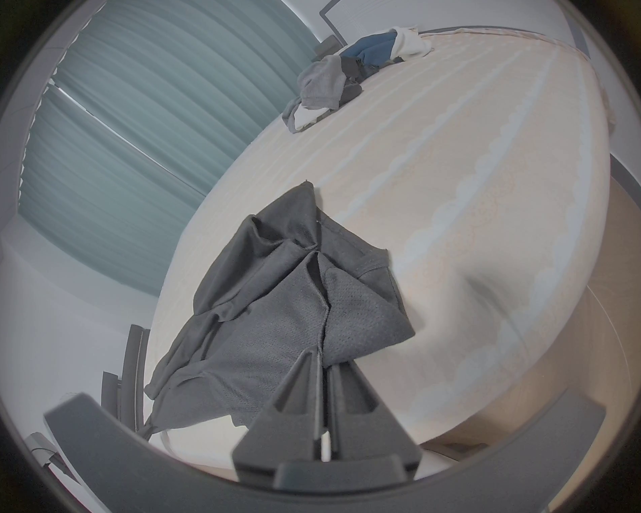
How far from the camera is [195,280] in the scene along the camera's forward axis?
0.371 meters

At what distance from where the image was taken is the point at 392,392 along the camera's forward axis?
79 mm

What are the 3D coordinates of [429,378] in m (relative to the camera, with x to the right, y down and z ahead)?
(0.058, 0.065, 0.072)

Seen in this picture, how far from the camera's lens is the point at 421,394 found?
0.071m

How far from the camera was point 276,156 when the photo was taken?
1.328 ft

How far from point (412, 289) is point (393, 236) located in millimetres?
43

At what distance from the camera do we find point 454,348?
0.072 m

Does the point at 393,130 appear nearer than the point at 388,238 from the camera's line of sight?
No

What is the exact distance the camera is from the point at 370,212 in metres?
0.147

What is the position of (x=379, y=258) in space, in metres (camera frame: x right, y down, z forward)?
(0.041, 0.001, 0.117)

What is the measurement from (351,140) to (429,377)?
0.280 meters

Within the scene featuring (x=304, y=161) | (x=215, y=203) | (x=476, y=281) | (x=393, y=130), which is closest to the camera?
(x=476, y=281)

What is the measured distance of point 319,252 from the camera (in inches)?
5.76

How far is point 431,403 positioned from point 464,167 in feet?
0.541

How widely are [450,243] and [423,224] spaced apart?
2.4 centimetres

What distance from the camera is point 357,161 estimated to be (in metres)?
0.193

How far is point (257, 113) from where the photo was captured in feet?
3.792

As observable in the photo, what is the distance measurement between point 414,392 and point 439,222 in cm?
10.8

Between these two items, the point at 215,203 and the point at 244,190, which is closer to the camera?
the point at 244,190

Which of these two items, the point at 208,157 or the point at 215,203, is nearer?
the point at 215,203

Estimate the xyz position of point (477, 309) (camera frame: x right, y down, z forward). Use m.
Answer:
(0.085, 0.029, 0.072)

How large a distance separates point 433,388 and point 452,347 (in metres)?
0.024

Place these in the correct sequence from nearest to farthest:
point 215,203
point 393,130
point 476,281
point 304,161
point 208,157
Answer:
1. point 476,281
2. point 393,130
3. point 304,161
4. point 215,203
5. point 208,157
